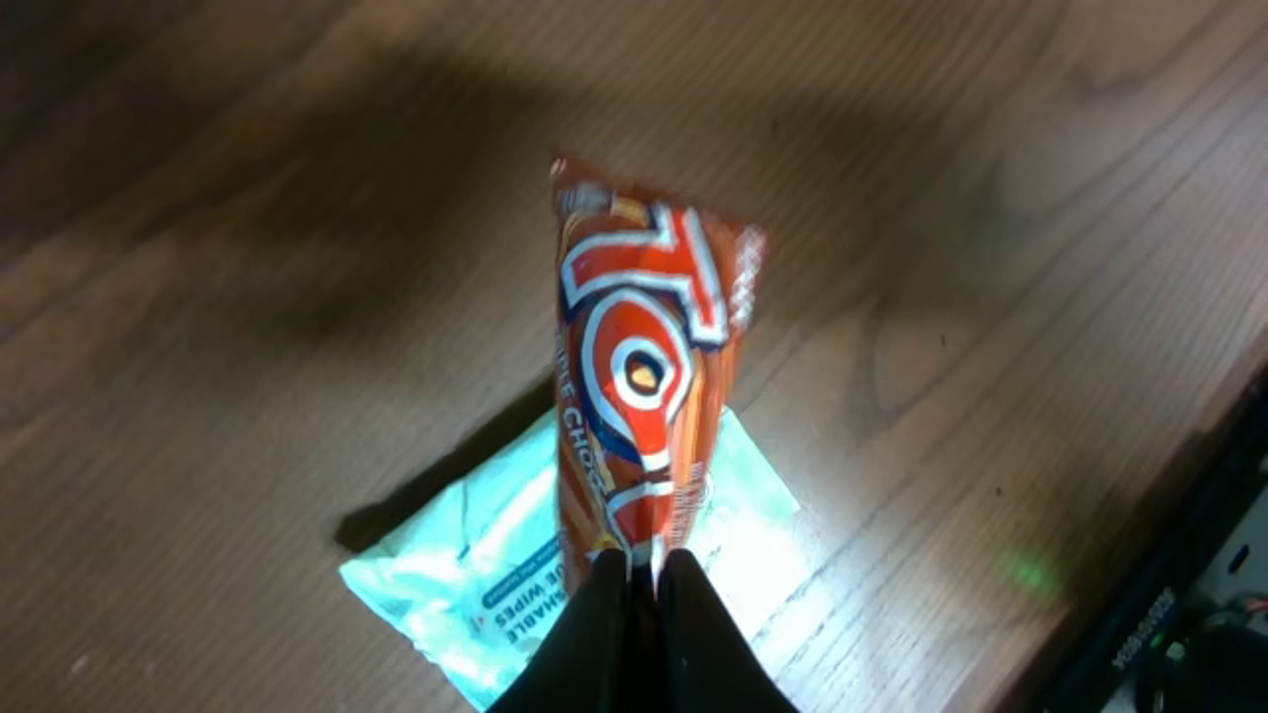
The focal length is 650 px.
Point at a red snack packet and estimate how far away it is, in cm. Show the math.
Position in the image: (658, 264)
Edge pixels: (555, 376), (733, 373)
Size in the image = √((733 - 555)² + (376 - 373)²) = 178 px
Real size ≈ 3.1 cm
Depth = focal length · real size / size in the image = 650 · 3.1 / 178 = 11.3 cm
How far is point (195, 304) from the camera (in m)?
0.19
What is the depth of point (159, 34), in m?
0.18
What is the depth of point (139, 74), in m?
0.18
